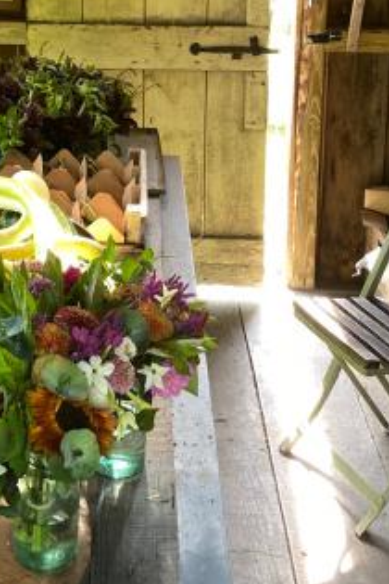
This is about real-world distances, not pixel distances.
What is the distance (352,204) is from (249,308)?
0.74m

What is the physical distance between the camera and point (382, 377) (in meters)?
4.20

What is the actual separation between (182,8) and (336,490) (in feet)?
8.11

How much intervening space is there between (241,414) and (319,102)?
1.86 meters

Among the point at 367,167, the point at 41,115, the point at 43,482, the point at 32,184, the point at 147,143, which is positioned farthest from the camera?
the point at 367,167

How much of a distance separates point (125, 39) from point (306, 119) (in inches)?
36.8

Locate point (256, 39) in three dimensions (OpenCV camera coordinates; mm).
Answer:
(270, -1092, 6008)

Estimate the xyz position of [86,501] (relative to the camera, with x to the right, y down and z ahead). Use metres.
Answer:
(-0.17, 0.34, 2.27)

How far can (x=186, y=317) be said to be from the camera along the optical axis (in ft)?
7.10

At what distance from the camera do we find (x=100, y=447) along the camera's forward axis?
193cm

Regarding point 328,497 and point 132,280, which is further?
point 328,497

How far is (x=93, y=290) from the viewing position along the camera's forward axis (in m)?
2.09

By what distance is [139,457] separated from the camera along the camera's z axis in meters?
2.40

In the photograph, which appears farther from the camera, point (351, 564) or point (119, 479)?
point (351, 564)

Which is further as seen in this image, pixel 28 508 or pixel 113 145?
pixel 113 145

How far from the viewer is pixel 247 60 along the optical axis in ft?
19.9

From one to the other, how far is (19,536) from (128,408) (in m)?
0.24

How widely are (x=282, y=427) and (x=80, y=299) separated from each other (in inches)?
117

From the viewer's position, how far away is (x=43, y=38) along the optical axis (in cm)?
604

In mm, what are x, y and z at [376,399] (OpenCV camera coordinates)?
(684, 401, 5302)

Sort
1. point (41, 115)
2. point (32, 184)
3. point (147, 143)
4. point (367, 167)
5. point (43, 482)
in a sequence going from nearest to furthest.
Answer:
point (43, 482) < point (32, 184) < point (41, 115) < point (147, 143) < point (367, 167)

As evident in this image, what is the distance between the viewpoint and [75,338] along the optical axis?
195cm

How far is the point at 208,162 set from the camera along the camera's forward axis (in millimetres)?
6219
